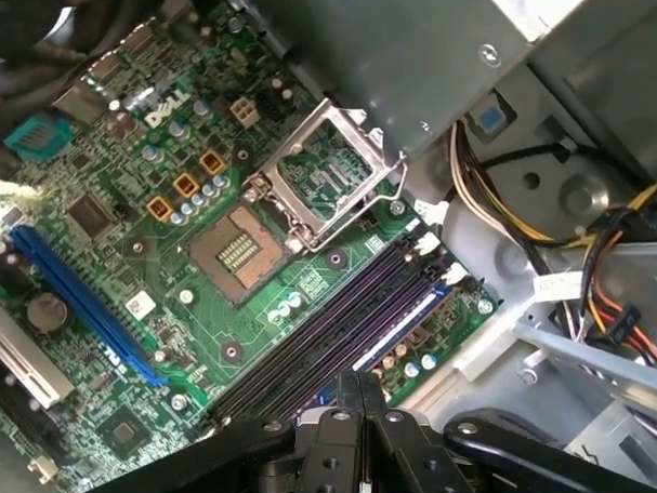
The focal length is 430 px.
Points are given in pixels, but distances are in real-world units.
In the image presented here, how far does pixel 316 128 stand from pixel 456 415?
0.592 feet

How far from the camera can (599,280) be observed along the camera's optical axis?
20.5 centimetres

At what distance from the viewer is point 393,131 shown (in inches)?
7.65

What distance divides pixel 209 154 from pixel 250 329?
0.311 ft

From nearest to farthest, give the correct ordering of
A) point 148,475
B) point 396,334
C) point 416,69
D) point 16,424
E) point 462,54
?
point 148,475 → point 462,54 → point 416,69 → point 396,334 → point 16,424

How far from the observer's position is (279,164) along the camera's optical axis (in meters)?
0.230

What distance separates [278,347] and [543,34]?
7.05 inches

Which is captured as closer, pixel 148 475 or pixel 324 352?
pixel 148 475

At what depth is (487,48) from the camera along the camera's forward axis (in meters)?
0.103

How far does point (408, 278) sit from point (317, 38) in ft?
0.409

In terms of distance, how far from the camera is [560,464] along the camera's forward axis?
0.089m

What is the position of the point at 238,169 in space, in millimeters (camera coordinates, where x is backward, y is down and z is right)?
(-230, -41, -48)

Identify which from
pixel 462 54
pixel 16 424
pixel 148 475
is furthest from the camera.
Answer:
pixel 16 424

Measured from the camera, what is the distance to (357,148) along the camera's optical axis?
0.209 metres

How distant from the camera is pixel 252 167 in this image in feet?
0.755

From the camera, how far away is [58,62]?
16.9cm

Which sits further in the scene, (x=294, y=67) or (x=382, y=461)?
(x=294, y=67)

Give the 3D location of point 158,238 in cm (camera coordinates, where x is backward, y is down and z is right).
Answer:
(-22.8, -0.4, -9.1)

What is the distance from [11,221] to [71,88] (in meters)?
0.079

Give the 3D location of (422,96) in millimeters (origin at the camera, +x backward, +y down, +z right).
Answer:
(-149, -52, 33)

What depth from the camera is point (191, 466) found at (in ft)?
0.290

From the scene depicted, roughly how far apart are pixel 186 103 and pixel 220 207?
0.059 metres

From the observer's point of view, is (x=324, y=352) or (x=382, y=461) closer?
(x=382, y=461)
